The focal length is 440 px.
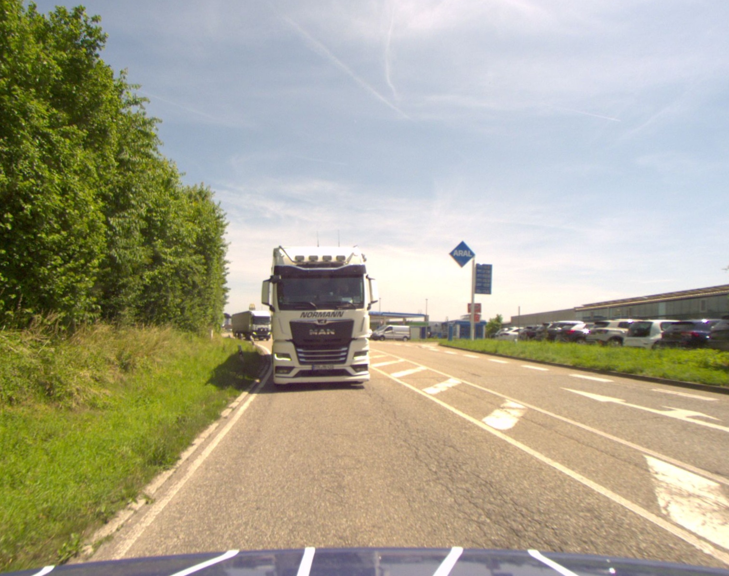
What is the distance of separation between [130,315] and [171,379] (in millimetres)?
2982

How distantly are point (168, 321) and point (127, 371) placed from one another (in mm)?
7848

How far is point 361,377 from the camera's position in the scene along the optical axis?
14.3 metres

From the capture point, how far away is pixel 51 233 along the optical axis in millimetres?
7241

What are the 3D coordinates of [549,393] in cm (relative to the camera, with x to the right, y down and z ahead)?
(440, 260, 1107)

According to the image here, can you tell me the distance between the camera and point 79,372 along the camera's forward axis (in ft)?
26.5

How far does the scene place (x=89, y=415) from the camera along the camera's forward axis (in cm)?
685

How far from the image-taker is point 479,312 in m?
36.5

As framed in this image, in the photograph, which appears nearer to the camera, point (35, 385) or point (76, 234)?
point (35, 385)

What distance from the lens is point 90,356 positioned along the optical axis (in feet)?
27.5

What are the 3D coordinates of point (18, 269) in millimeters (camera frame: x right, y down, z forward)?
(-6106, -342, 7005)

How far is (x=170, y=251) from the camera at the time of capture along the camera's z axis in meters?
16.3

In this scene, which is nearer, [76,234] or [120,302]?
[76,234]

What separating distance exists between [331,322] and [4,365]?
7.33 meters

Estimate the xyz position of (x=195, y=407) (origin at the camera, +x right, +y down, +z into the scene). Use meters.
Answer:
(-3.29, 2.30, 7.88)

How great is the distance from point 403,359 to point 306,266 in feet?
36.9

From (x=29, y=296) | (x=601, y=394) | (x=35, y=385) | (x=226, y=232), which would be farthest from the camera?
(x=226, y=232)

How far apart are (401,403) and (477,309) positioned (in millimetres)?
28225

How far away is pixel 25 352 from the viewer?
6.94 meters

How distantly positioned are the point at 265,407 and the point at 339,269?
15.3 ft

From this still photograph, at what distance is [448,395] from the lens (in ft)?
35.0

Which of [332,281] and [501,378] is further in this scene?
[501,378]

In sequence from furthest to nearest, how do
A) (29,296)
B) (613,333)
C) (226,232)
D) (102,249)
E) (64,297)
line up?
(226,232) > (613,333) > (102,249) > (64,297) > (29,296)
